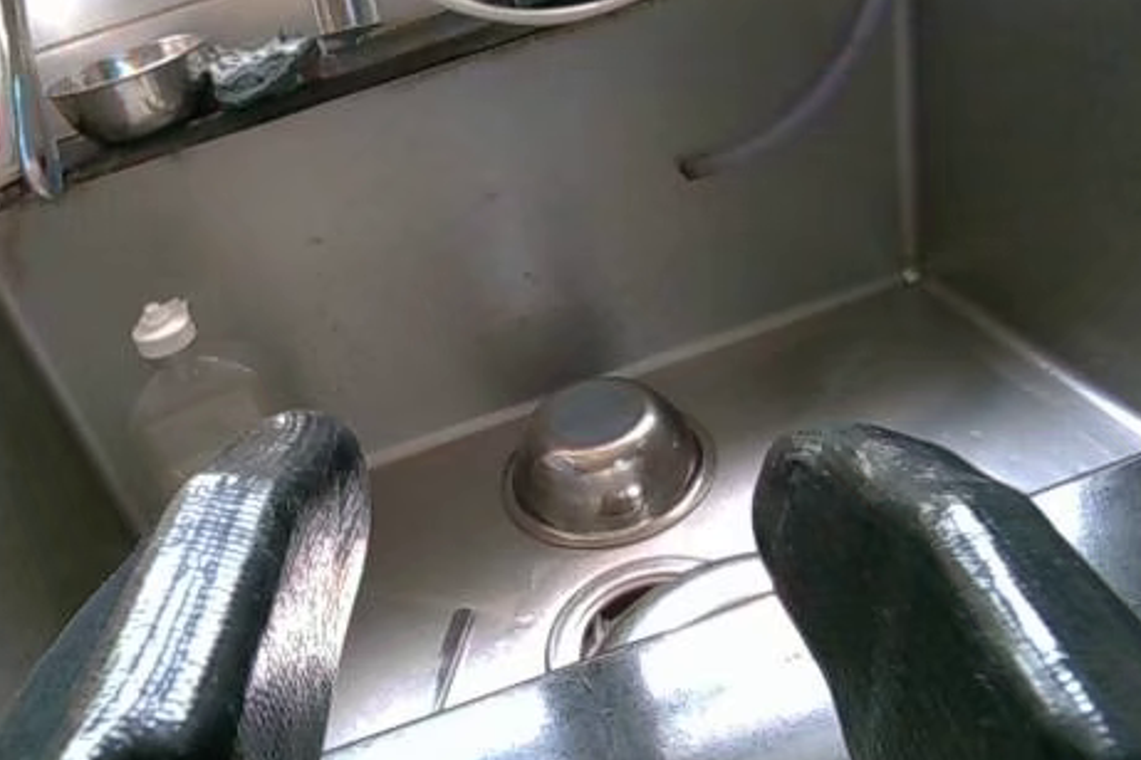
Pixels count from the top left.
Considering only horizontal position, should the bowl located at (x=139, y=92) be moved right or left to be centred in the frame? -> Right.
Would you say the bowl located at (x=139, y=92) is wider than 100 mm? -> No.
